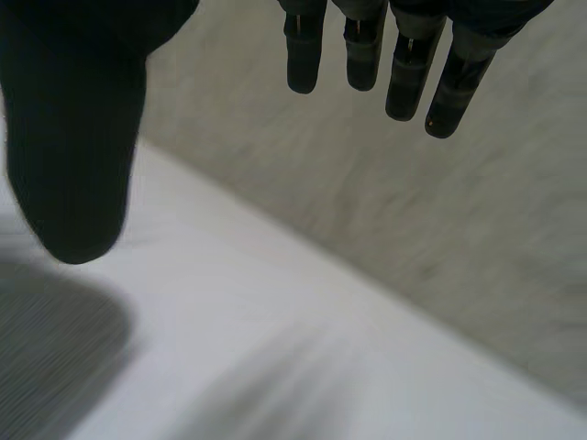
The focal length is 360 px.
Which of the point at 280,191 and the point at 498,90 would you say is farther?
the point at 280,191

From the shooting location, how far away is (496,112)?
53.7cm

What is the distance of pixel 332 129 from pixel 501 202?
0.302 m

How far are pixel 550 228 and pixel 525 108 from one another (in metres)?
0.179

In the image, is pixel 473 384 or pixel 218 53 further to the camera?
pixel 218 53

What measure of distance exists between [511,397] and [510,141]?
0.368 m

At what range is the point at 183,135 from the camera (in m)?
0.823

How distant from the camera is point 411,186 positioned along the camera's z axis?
1.986 ft

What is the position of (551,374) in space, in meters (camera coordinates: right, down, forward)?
(0.395, 0.238, 0.541)

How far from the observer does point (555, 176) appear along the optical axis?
51.2 centimetres

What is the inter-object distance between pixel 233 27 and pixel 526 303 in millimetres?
728

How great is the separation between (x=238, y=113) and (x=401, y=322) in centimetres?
50.7

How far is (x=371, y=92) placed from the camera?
0.620m

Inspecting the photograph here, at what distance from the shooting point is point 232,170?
770 millimetres

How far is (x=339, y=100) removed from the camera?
64.7 centimetres

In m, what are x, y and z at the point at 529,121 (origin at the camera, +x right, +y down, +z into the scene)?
(0.347, -0.139, 0.519)

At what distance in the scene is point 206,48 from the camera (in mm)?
769

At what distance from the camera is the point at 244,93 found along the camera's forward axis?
0.737 metres

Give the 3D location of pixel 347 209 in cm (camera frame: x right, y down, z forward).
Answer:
(10.4, -1.4, 66.2)

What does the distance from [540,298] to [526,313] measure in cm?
3.1

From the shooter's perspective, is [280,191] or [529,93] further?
[280,191]
